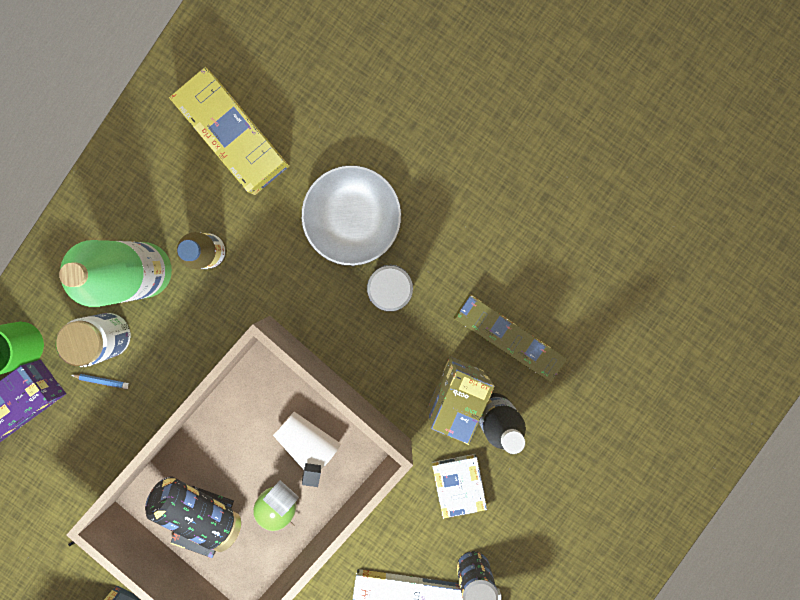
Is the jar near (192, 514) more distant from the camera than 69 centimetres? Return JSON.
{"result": true}
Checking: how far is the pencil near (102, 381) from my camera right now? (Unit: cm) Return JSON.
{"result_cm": 139}
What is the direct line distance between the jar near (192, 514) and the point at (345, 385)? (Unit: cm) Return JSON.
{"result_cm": 30}
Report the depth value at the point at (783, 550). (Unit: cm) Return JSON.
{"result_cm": 219}
